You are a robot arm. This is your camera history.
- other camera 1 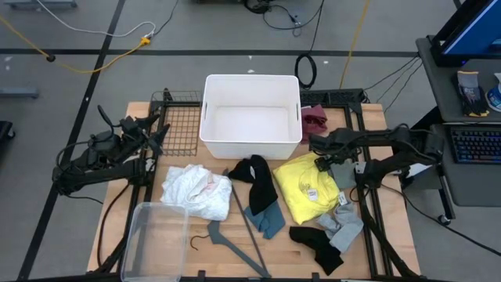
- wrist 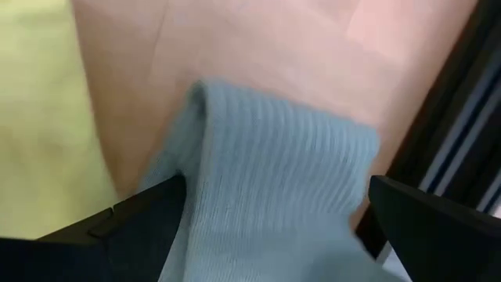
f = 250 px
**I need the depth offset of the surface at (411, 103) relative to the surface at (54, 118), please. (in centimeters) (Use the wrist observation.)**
Around 6.0 centimetres

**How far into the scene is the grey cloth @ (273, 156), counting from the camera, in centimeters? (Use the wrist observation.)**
Around 11.6 centimetres

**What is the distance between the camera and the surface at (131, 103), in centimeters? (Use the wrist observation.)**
Around 10.1 centimetres

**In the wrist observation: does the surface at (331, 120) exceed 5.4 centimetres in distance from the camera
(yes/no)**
Yes

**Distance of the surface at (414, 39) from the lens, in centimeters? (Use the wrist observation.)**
Around 13.6 centimetres

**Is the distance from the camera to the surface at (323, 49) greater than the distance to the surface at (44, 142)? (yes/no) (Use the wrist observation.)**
Yes

